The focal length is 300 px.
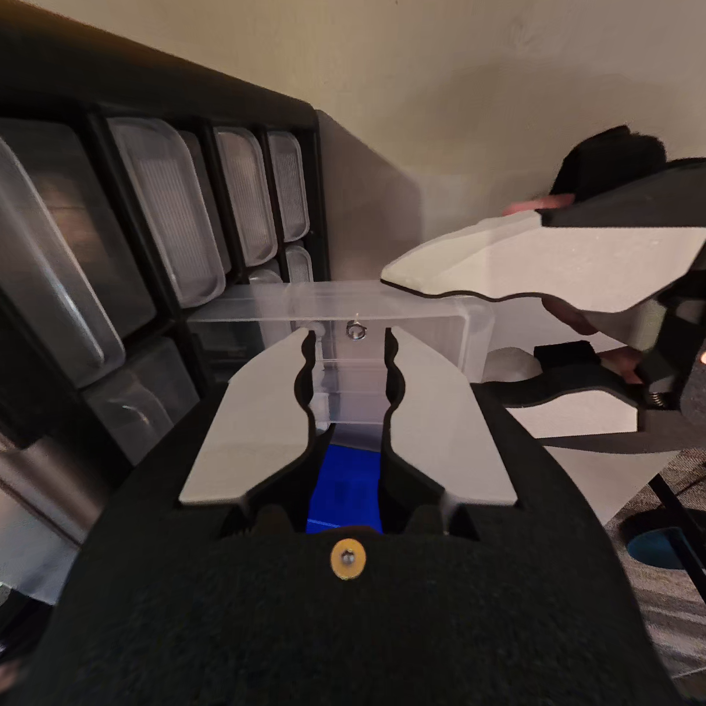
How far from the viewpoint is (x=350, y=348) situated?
0.469 ft

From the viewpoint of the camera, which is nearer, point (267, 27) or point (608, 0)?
point (608, 0)

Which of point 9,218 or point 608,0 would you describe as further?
point 608,0

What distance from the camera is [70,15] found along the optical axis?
0.623 feet

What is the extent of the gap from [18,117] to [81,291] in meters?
0.036

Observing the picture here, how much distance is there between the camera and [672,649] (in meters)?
1.914

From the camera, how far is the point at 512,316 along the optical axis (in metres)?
0.240

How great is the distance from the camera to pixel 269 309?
0.114m

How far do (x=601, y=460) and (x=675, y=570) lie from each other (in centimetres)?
197.6

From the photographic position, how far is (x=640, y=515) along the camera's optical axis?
131.2 cm

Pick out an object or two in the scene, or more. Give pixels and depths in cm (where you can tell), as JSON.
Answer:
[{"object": "drawer", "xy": [420, 324]}, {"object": "small metal nut", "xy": [355, 330], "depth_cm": 13.5}]

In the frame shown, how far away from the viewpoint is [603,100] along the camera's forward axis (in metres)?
0.162

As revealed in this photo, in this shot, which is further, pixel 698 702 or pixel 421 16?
pixel 698 702

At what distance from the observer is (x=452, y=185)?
0.198 metres

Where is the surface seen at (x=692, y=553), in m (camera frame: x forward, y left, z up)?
(1.143, -1.312, -0.774)

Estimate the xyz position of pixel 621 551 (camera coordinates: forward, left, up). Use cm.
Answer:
(146.2, -132.4, -97.7)

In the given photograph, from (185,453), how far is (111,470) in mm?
21

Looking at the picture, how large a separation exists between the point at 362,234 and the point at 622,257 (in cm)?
17.0
